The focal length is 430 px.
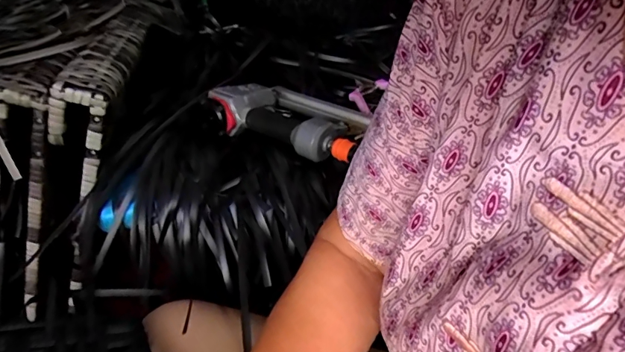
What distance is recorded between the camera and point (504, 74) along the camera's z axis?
210 millimetres

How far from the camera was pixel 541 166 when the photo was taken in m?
0.181

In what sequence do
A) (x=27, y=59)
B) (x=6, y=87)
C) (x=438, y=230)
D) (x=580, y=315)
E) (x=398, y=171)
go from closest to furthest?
(x=580, y=315) → (x=438, y=230) → (x=398, y=171) → (x=6, y=87) → (x=27, y=59)

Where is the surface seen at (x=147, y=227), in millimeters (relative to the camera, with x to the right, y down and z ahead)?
(-211, 66, 551)

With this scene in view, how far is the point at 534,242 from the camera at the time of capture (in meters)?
0.180

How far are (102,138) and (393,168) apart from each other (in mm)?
421

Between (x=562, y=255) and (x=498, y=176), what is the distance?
0.145 feet

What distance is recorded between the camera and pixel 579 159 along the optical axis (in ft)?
0.542

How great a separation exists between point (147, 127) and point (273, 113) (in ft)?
0.591

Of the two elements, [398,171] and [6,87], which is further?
[6,87]

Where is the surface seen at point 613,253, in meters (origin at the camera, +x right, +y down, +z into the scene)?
(0.104, 0.027, 0.149)

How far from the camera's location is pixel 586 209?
6.40 inches

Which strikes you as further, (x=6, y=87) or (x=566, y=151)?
(x=6, y=87)

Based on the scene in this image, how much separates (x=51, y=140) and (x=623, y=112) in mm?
590

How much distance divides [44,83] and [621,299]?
0.628 meters

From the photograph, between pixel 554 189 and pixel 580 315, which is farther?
pixel 554 189

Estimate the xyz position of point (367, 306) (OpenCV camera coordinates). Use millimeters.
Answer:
(42, 100, 333)

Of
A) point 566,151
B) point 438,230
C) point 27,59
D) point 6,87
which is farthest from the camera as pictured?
point 27,59

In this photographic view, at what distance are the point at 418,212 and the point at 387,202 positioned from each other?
54mm

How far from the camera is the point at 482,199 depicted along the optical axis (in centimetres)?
20.4

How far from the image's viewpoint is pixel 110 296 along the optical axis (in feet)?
1.707

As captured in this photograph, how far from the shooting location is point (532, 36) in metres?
0.190

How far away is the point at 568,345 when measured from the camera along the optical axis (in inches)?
6.00
